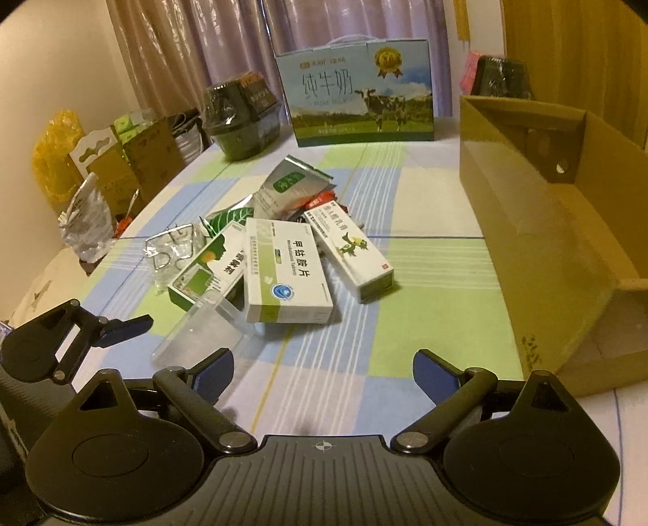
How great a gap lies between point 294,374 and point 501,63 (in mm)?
534

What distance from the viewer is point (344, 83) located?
1.509 ft

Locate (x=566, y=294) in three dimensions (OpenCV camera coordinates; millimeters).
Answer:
(136, 8, 129)

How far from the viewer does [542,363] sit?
0.157 meters

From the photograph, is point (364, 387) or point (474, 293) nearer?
point (364, 387)

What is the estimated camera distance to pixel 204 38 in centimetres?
112.7

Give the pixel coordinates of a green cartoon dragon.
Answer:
(352,247)

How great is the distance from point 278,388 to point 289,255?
4.85 inches

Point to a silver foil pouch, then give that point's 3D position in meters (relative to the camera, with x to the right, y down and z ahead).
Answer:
(289, 184), at (-0.044, -0.127, 0.392)

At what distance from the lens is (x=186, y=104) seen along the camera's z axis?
4.850 ft

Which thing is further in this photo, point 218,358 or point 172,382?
point 218,358

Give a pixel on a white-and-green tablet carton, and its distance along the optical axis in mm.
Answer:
[283, 278], 262 mm

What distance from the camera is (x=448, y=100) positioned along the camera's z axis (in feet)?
3.835

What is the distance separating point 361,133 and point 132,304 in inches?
19.20

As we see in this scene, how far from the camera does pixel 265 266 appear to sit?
0.880 feet

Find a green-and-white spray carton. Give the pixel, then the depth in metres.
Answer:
(202, 270), 0.291 metres

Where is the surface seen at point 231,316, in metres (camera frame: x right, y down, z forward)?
(-0.082, 0.033, 0.264)

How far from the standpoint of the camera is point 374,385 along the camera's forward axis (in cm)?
21.8

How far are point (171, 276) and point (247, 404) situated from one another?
0.206 metres

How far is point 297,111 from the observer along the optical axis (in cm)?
52.3

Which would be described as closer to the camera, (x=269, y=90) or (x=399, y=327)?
(x=399, y=327)

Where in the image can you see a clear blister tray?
[172,249]
